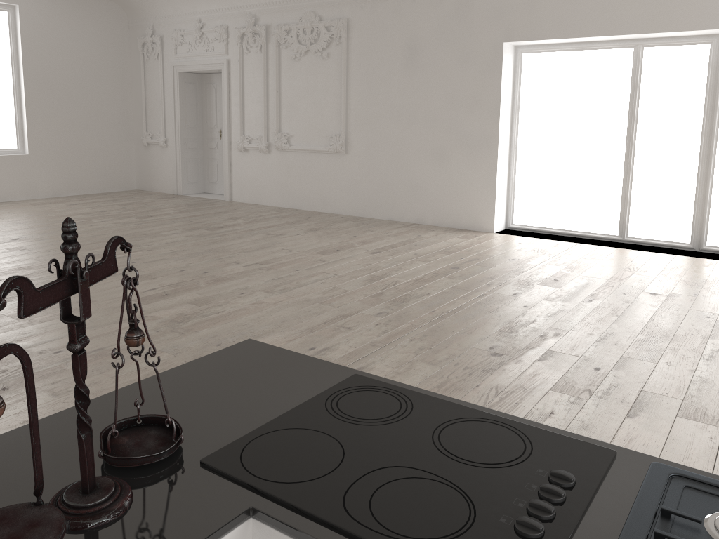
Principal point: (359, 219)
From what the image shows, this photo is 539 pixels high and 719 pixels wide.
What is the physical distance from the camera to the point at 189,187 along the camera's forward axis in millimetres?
12566

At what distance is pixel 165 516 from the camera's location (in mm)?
1001

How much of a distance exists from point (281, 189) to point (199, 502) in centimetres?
997

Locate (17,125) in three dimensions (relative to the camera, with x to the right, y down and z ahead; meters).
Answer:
(-6.20, -1.70, 11.25)

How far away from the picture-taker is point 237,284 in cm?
578

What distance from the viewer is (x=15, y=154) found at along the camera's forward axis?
37.1 ft

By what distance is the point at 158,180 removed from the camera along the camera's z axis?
12.8m

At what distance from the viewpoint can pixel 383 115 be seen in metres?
9.52

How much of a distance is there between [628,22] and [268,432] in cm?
755

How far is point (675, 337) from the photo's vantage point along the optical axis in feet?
14.9

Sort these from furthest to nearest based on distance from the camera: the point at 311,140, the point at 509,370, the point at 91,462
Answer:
the point at 311,140 → the point at 509,370 → the point at 91,462

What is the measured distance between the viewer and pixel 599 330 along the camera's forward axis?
4.66 meters

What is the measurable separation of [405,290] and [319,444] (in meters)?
4.49

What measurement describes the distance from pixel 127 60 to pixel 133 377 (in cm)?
1063

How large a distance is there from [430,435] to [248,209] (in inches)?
377

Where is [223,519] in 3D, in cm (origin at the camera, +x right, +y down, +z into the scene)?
(-22, 48, 100)

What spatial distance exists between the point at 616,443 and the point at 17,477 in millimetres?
2719

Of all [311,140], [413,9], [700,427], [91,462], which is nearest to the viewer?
[91,462]

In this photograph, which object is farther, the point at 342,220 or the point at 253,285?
the point at 342,220

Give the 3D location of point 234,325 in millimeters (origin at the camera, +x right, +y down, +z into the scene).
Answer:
(-932, 790, 4618)

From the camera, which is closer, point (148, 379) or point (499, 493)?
point (499, 493)

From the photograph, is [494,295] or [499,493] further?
[494,295]

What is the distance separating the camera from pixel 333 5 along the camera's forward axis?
9.78m
